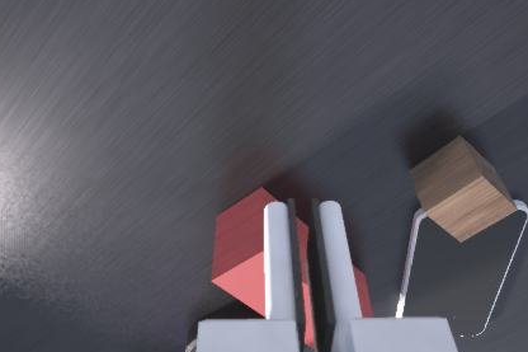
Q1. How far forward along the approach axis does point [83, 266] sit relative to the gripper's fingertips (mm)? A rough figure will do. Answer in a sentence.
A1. The approach depth from the fingertips to point [83, 266] is about 149 mm.

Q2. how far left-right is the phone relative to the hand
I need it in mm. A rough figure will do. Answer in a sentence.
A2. Taken left-right from the claw, the phone is located 134 mm right.

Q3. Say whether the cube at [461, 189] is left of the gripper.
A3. no

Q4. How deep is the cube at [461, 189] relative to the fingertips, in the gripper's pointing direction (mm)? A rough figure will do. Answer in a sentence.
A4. For the fingertips to be even with the cube at [461, 189], the arm must advance 113 mm.

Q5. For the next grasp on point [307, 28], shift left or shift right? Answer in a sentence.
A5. From the hand's current position, point [307, 28] is to the right.

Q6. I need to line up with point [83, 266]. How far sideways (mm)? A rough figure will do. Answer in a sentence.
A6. The left-right offset of point [83, 266] with respect to the end effector is 133 mm left.

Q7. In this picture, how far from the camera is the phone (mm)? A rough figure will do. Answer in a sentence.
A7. Measured from the camera, the phone is 345 mm away.

